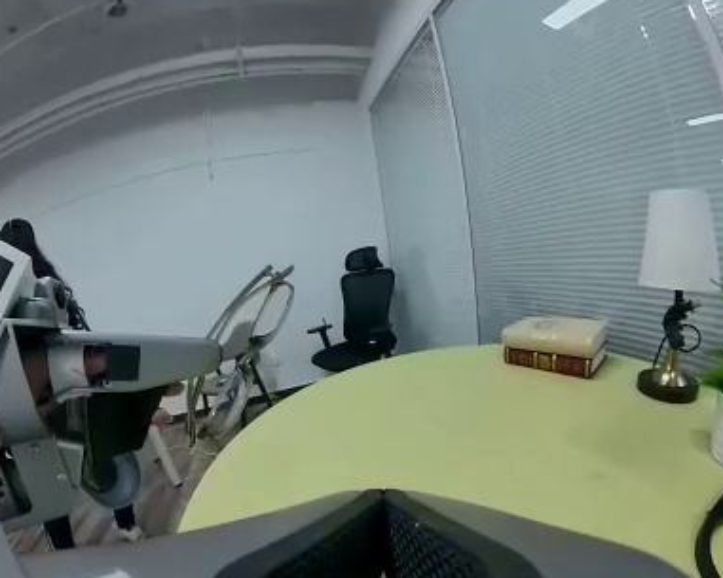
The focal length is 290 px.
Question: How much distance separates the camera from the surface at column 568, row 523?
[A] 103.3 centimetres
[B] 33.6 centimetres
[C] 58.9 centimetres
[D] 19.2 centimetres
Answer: D

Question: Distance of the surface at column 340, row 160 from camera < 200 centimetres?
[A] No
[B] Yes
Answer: A

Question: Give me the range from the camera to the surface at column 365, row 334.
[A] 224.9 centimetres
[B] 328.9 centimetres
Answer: A

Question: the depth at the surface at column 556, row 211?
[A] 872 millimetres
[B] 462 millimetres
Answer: A

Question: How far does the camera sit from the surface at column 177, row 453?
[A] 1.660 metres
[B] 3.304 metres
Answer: A

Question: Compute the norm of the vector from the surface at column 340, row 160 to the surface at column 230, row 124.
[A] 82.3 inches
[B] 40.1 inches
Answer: B

